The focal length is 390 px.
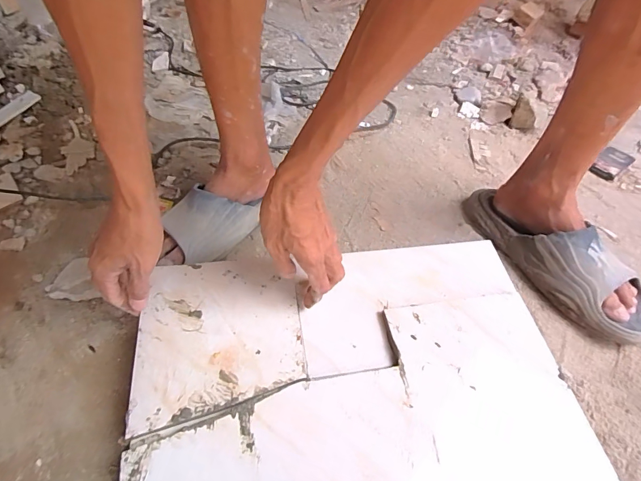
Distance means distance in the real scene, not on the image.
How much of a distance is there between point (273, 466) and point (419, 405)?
6.78 inches

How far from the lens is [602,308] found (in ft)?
1.80

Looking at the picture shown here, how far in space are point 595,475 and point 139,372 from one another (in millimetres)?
500

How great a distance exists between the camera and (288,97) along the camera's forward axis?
89.9 cm

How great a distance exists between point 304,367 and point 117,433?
23.2cm

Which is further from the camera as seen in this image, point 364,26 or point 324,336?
point 324,336

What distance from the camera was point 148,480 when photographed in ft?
1.21

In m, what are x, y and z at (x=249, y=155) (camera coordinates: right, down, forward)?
(-0.110, -0.130, 0.581)

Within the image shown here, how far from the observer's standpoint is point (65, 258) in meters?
0.60

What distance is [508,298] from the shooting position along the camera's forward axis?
0.54m

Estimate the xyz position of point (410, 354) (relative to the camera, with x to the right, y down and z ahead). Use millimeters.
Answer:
(106, 137, 474)

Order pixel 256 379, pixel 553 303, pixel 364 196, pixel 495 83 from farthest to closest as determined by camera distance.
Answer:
pixel 495 83, pixel 364 196, pixel 553 303, pixel 256 379

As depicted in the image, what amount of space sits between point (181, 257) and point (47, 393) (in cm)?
23.6

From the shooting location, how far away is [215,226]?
1.859 feet

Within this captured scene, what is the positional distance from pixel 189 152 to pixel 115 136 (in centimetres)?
47.9

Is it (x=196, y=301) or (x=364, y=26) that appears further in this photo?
(x=196, y=301)

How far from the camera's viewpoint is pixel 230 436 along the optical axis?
15.87 inches

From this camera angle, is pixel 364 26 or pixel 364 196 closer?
pixel 364 26

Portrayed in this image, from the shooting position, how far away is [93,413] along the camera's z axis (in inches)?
17.55

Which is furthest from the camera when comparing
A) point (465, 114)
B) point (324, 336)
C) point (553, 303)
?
point (465, 114)

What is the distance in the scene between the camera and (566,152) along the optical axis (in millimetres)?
545

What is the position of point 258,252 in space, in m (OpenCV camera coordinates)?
(-0.100, 0.019, 0.607)

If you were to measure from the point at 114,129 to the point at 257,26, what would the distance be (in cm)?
22.7
